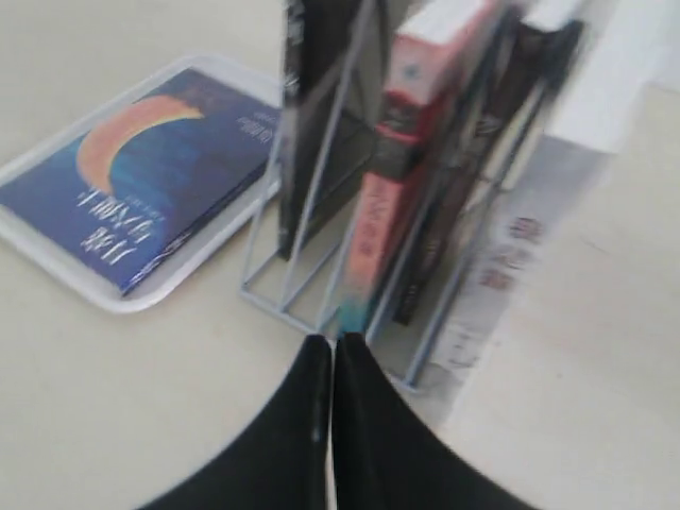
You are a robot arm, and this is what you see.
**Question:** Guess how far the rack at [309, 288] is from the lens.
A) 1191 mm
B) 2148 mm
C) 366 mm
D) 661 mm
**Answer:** C

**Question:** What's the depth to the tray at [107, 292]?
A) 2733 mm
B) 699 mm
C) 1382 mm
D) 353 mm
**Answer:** D

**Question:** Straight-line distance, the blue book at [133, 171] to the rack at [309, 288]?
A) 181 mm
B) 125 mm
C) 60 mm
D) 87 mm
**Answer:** A

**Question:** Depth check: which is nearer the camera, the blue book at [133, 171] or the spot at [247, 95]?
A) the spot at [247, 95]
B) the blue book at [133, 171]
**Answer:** B

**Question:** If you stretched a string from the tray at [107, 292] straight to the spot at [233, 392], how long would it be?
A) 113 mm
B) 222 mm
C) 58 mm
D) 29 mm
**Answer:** A

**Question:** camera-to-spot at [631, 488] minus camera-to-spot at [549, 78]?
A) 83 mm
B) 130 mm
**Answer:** A

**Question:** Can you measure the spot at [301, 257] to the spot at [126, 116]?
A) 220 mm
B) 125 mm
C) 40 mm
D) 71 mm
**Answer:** A

